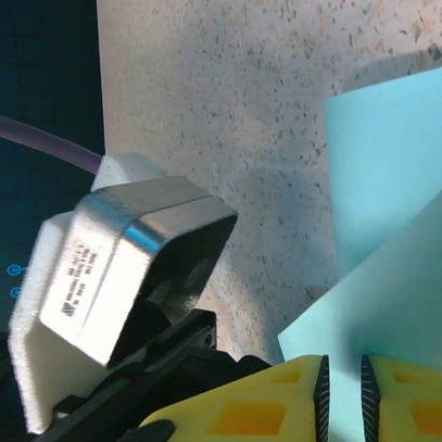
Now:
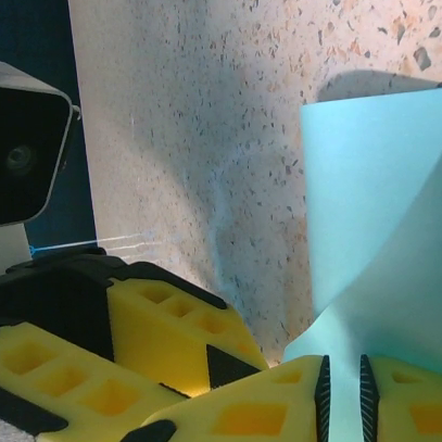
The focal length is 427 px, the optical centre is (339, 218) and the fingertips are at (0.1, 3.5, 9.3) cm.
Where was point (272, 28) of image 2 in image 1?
[307, 35]
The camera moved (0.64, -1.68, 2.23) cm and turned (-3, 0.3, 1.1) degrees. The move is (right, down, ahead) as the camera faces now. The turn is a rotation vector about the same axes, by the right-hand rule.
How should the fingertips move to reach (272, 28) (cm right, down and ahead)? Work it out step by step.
Same point in image 1: (307, 35)
Lens distortion: small
Without the rotation = (307, 35) rotated by (3, -0.3, -1.1) degrees = (300, 9)
Shift in x = 300 − 272 = 28 px
Pixels from centre = 300 − 339 = -39 px
Depth = (focal length × move right − pixels from centre × move ahead) ÷ shift = (427 × 0.64 − (-39) × 2.23) ÷ 28 = (273.28 − (-86.97)) ÷ 28 = 360.25 ÷ 28 = 12.9 cm
Right of the camera = (x − centre x) × depth ÷ focal length = (272 − 339) × 12.9 ÷ 427 = -2.0 cm
Down from the camera = (y − centre y) × depth ÷ focal length = (28 − 218) × 12.9 ÷ 427 = -5.7 cm
From the fingertips = (right, down, depth) − fingertips = (-2.0, -5.7, 12.9) − (0.1, 3.5, 9.3) = (-2.1, -9.2, 3.6) cm
Would closing now pinch that exact spot? no
